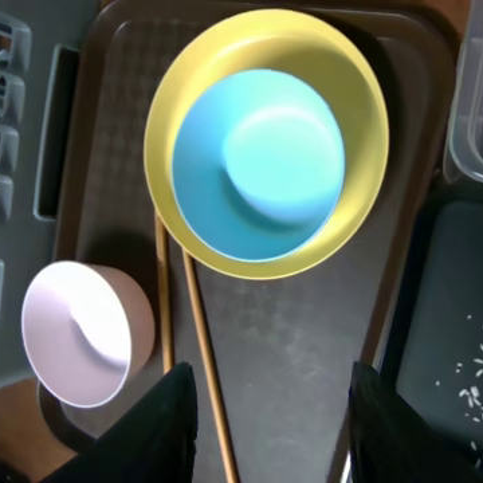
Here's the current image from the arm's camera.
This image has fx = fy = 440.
To reach the black tray @ (447, 309), the yellow plate @ (352, 81) would have to move horizontally in the image, toward the right.
The light blue bowl @ (259, 160) is placed, relative to the yellow plate @ (352, 81), to the left in this shot.
If the robot picked up the white bowl @ (89, 333), it would carry it to the light blue bowl @ (259, 160) by moving it to the right in the frame.
